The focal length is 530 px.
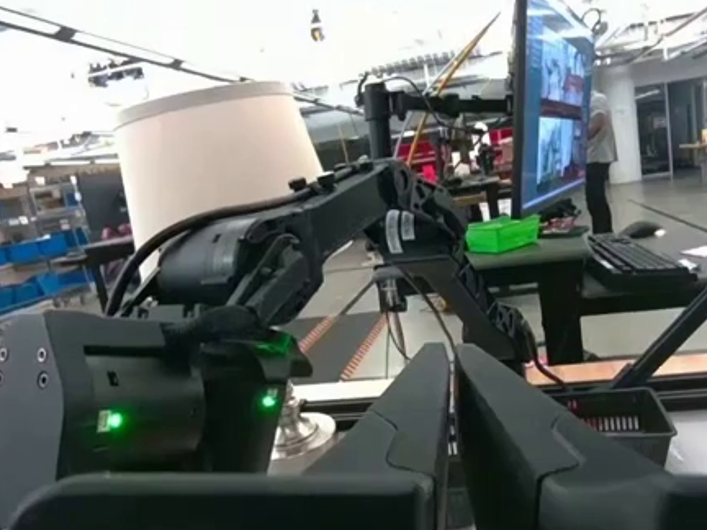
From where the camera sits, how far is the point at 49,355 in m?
0.196

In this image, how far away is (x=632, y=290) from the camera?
3.152 ft

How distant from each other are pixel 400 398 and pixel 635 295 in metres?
1.030

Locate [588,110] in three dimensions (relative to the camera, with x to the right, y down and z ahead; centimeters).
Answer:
(61.9, -40.8, 134.8)

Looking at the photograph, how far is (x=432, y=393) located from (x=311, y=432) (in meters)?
0.675

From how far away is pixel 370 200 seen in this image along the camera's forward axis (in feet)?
1.250

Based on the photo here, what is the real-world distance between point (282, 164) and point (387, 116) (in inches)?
23.91

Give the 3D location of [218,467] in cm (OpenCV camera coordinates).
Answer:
(-6.2, 9.4, 25.0)

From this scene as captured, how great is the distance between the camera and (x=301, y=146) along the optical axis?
0.626 metres

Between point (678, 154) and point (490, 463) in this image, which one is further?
point (678, 154)

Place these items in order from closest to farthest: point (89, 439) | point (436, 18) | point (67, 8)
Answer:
point (89, 439) < point (67, 8) < point (436, 18)

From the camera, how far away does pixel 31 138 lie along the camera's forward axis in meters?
5.153

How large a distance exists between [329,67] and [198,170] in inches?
184.26

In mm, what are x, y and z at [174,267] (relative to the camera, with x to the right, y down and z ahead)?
(-92, 1, 283)

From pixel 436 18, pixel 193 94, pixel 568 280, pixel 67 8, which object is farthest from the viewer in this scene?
pixel 436 18

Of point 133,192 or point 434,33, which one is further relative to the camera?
point 434,33

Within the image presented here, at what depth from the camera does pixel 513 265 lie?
1.043 metres

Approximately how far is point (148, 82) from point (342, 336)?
117.80 inches

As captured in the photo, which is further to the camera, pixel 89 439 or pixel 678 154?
pixel 678 154

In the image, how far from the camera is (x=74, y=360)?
7.87 inches

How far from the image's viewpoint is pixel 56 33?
11.702 ft

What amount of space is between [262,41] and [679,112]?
12.580 ft

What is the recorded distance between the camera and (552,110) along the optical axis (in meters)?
1.075
